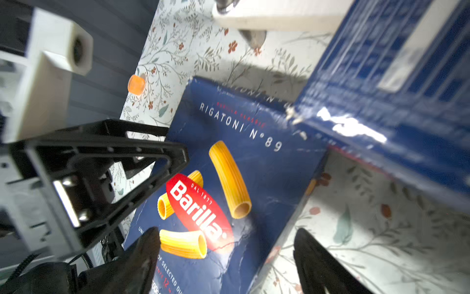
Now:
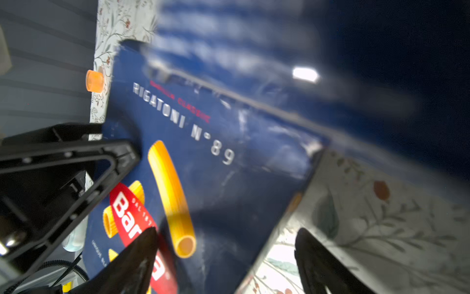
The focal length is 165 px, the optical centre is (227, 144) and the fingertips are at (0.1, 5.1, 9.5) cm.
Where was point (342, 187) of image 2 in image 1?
[357, 206]
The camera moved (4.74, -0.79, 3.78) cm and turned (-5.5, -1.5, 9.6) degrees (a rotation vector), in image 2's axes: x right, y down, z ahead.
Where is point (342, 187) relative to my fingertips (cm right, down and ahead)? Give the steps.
Same point in image 1: (357, 206)
Lens distortion: small
Without the rotation = (357, 206) rotated by (5.5, 1.5, -9.6) degrees = (368, 167)
Shift in x = 368 - 342 = 26 px
Pixels from centre = 368 - 227 = 141 px
Depth = (focal length * move right - pixels from centre * move ahead) / shift = (165 * 4.74 - 141 * 3.78) / 26 = (782.1 - 532.98) / 26 = 249.12 / 26 = 9.6 cm
Right of the camera = (x - centre x) * depth / focal length = (342 - 227) * 9.6 / 165 = 6.7 cm
Down from the camera = (y - centre y) * depth / focal length = (187 - 144) * 9.6 / 165 = 2.5 cm
Offset = (right, down, depth) - fingertips = (6.7, 2.5, 9.6) - (0.1, 5.1, 9.5) = (6.6, -2.6, 0.1) cm
Between the fingers? no
